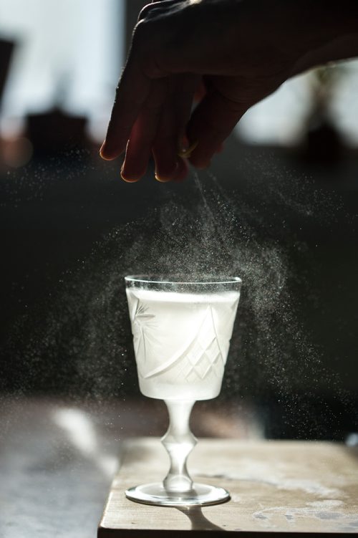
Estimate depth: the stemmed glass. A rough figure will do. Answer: approx. 27 in
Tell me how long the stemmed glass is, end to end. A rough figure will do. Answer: approx. 5 in
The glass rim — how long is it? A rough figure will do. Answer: approx. 3 in
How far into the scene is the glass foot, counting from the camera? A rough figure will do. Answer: approx. 27 in
